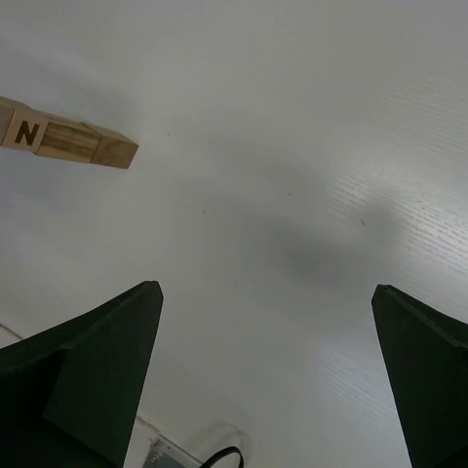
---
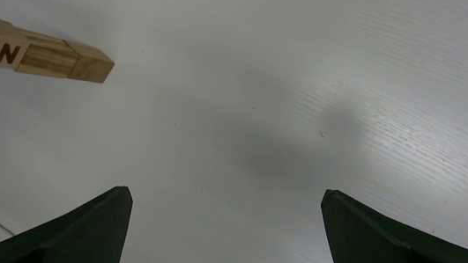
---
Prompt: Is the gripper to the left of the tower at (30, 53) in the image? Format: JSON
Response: {"answer": false}

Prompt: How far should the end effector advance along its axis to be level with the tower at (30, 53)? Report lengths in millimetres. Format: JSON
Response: {"answer_mm": 181}

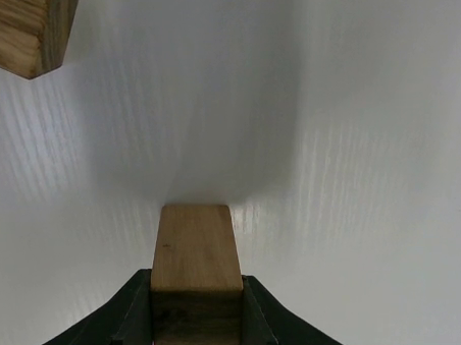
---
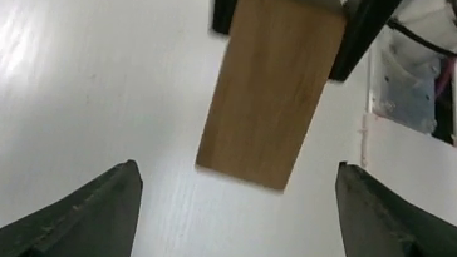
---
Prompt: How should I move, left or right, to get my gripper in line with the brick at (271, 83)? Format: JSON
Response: {"answer": "right"}

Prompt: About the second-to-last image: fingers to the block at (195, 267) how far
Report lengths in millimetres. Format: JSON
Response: {"answer_mm": 16}

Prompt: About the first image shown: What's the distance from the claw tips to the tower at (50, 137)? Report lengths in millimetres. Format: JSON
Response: {"answer_mm": 260}

